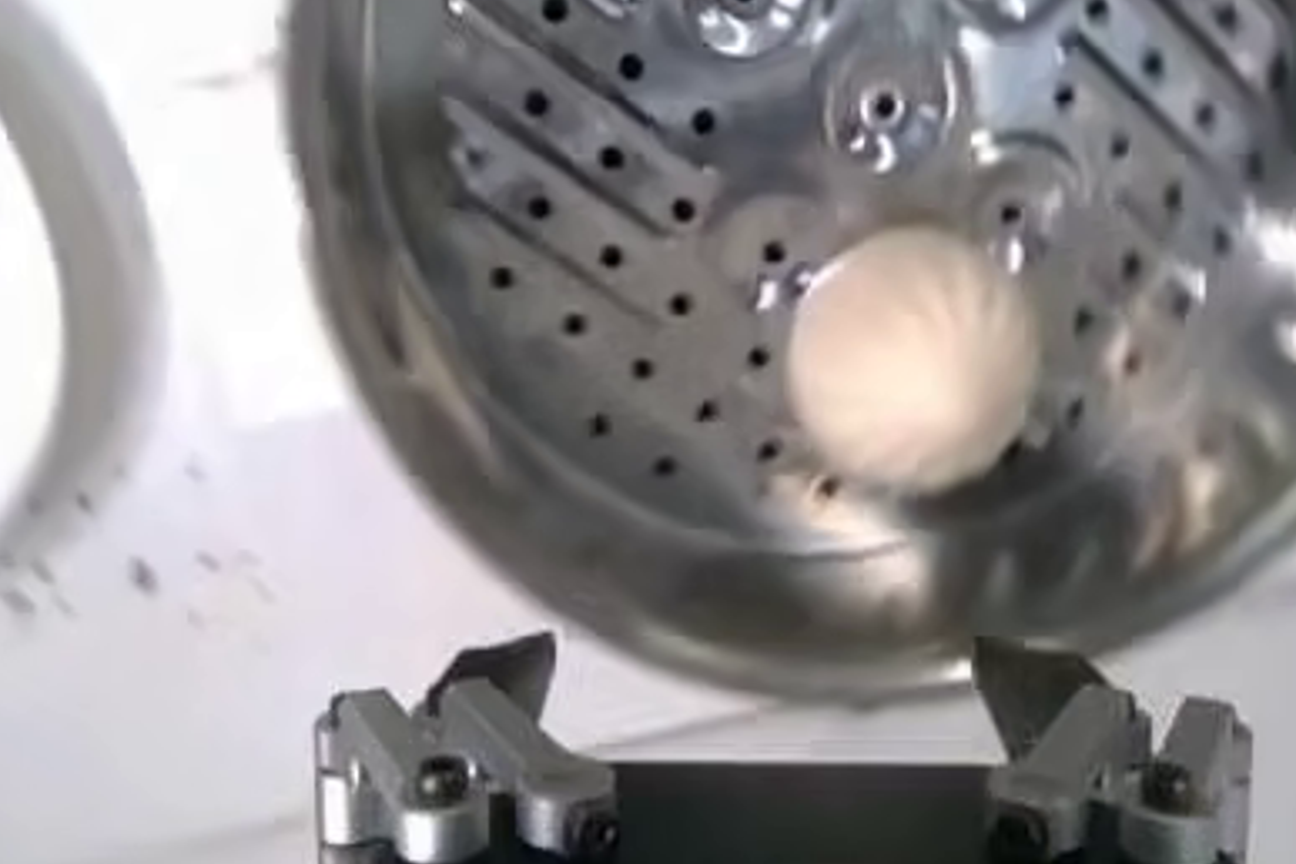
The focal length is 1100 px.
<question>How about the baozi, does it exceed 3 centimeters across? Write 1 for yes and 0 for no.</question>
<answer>1</answer>
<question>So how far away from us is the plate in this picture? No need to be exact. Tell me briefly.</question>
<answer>It's 44 centimeters away.</answer>
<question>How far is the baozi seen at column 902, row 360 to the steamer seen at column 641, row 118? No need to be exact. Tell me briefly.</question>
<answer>Around 10 centimeters, point to point.</answer>
